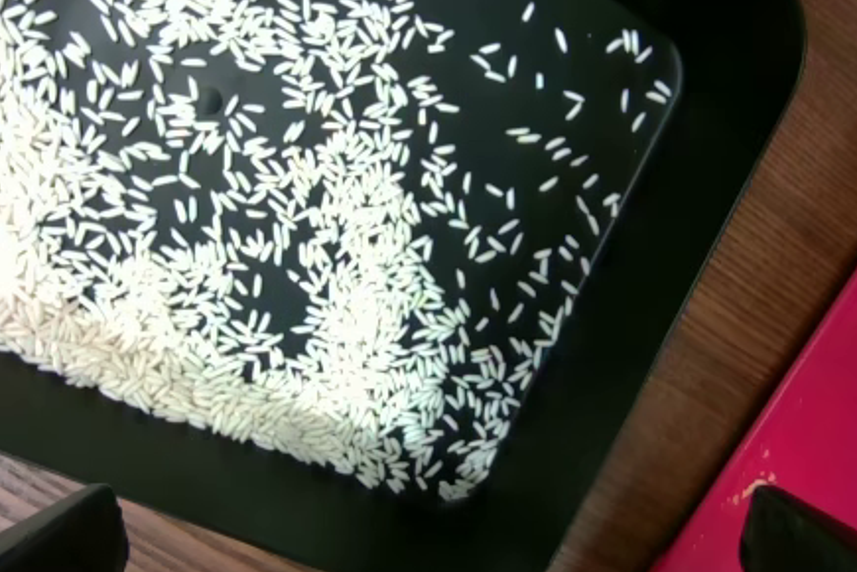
Gripper-to-black tray at pixel <452, 557> alignment offset, please. Tell me briefly. It needs 0 cm right and 8 cm down.
What is the depth value of the black tray at pixel <452, 557>? Tell me briefly. It's 19 cm away.
